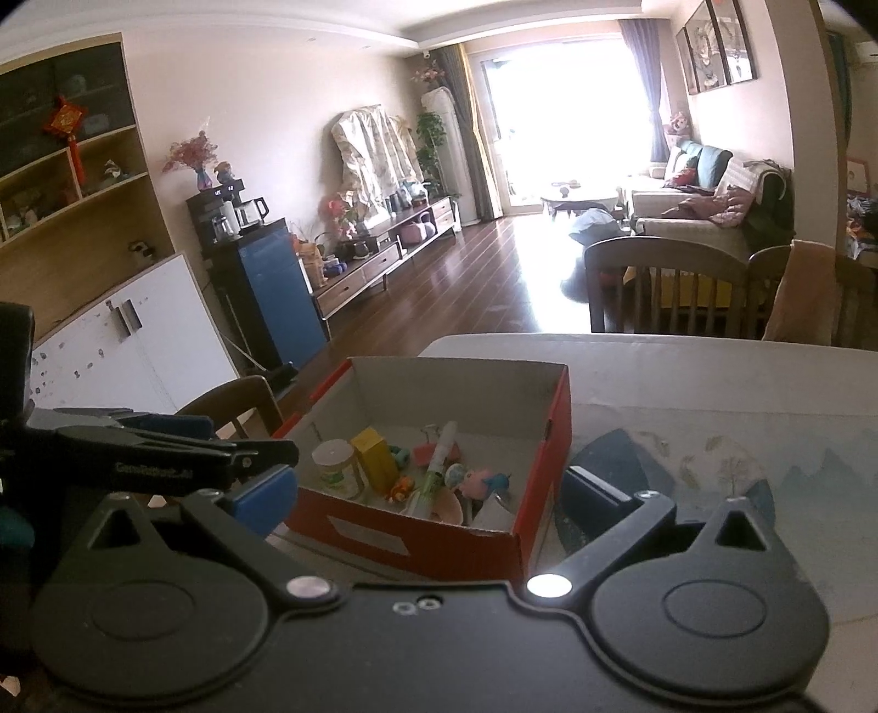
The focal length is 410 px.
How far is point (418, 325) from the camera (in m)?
2.664
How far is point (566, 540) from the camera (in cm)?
34.8
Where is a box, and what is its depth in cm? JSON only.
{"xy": [510, 409], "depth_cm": 45.8}
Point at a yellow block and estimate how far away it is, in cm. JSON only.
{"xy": [376, 459], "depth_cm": 42.5}
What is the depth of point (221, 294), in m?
2.177
